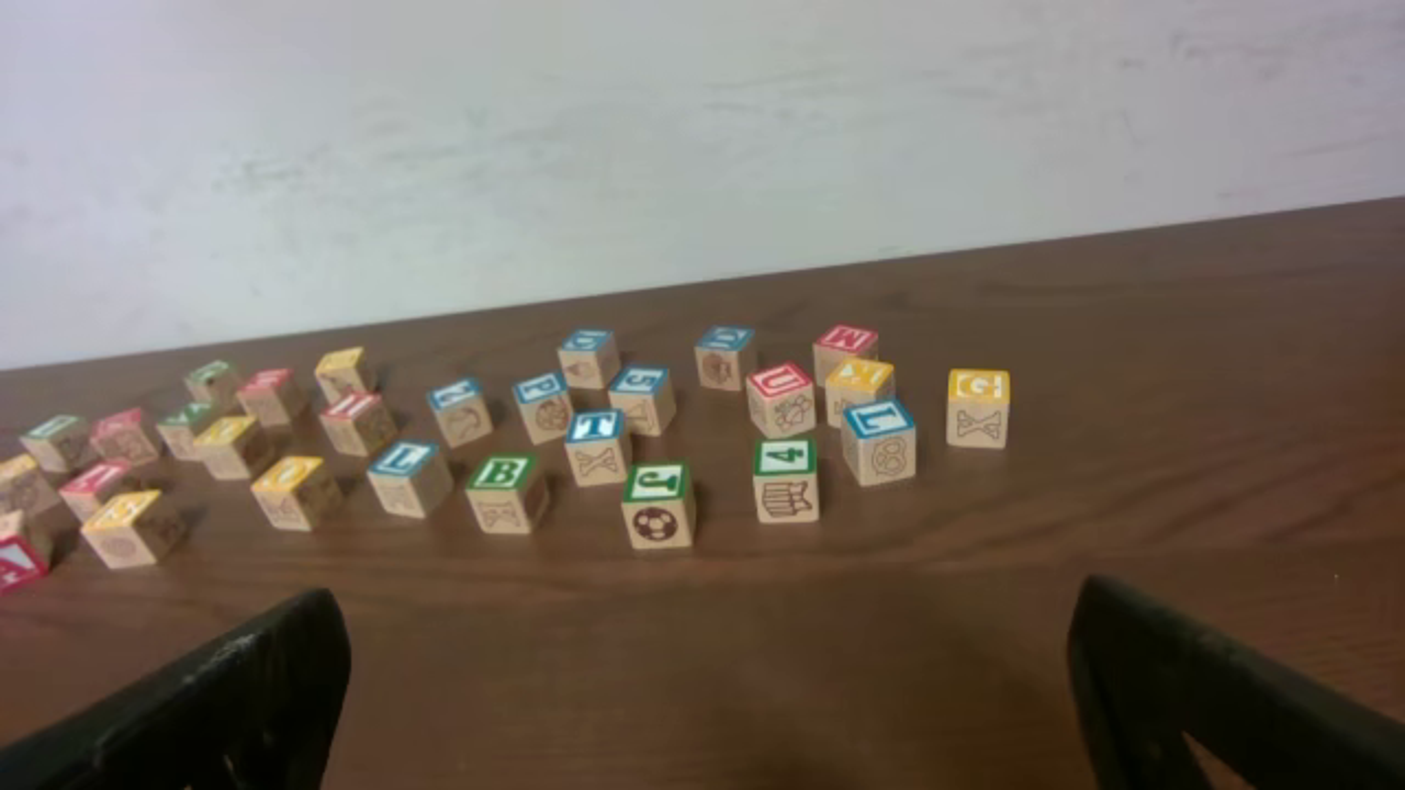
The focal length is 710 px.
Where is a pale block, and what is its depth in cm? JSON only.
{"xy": [642, 391], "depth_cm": 41.7}
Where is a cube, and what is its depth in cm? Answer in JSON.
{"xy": [510, 497], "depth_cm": 35.9}
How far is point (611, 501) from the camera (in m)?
0.384
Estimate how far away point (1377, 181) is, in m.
0.545
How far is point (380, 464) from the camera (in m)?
0.396
